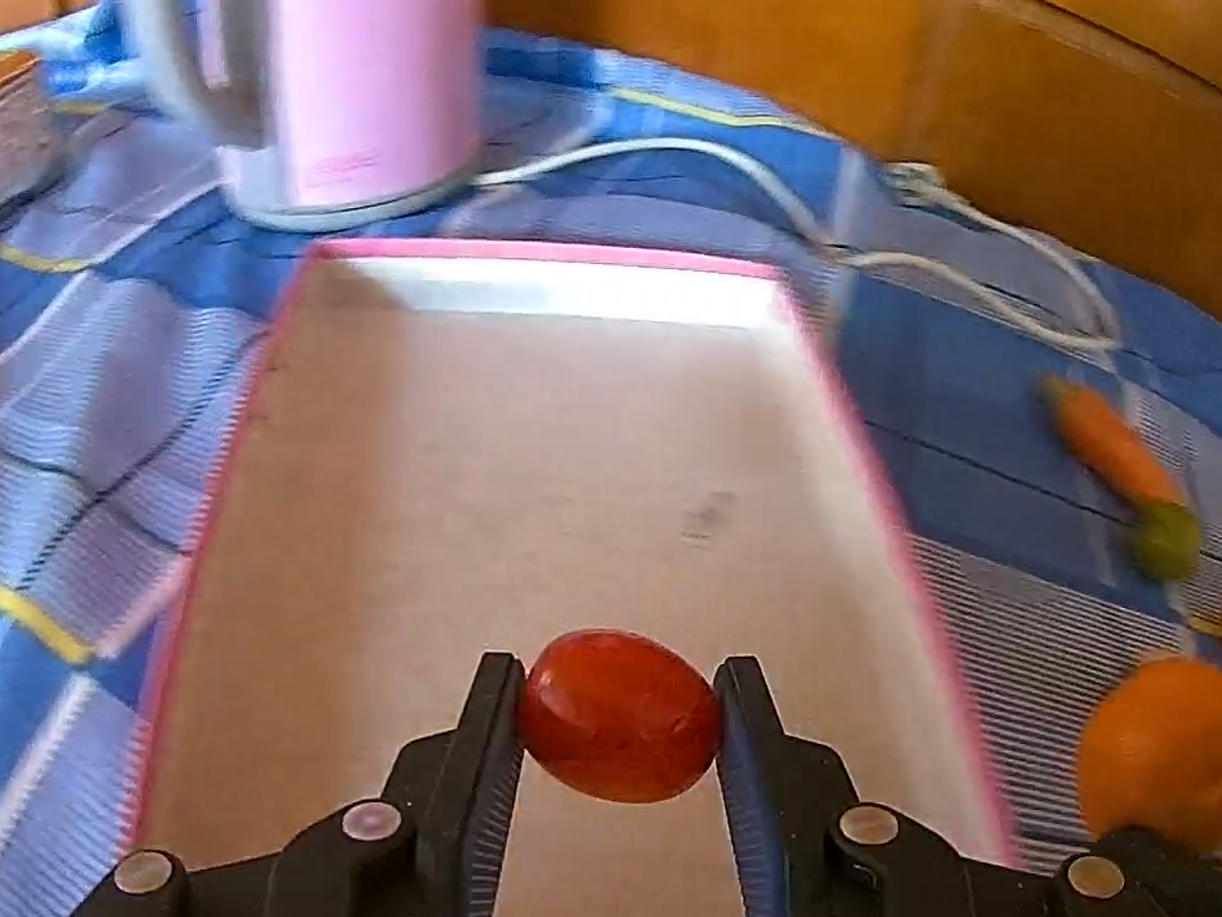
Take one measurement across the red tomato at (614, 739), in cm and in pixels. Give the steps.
Physical span ≈ 2.6 cm
Edges: (600, 798), (640, 637)
Span in pixels = sqrt((640 - 600)^2 + (798 - 637)^2) = 166 px
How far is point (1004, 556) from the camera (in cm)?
25.4
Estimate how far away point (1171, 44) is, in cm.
34.5
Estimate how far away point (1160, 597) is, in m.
0.252
